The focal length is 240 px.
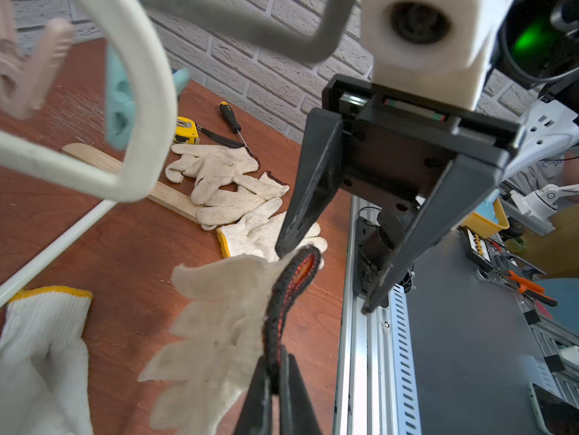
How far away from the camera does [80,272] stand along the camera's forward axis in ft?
0.91

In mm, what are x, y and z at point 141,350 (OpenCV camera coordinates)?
(-166, 138, 260)

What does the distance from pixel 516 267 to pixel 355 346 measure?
63.6 centimetres

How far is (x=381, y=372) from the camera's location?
14.67 inches

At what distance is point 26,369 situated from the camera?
197 mm

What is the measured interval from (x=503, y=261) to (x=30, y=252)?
1.02 meters

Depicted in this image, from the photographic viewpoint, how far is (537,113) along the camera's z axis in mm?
330

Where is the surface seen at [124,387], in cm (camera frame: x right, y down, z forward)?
(-16.9, 16.3, 23.7)

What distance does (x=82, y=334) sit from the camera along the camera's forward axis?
24.4cm

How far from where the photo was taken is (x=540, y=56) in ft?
0.61

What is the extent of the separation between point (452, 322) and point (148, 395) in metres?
0.55

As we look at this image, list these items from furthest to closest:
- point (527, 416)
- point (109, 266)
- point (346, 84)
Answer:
1. point (527, 416)
2. point (109, 266)
3. point (346, 84)

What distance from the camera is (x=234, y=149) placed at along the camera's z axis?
0.52 meters

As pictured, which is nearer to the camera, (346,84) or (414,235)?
(414,235)

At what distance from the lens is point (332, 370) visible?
34.2 centimetres

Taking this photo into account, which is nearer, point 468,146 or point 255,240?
point 468,146

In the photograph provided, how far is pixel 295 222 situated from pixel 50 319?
277mm

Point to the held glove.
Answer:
[222,328]
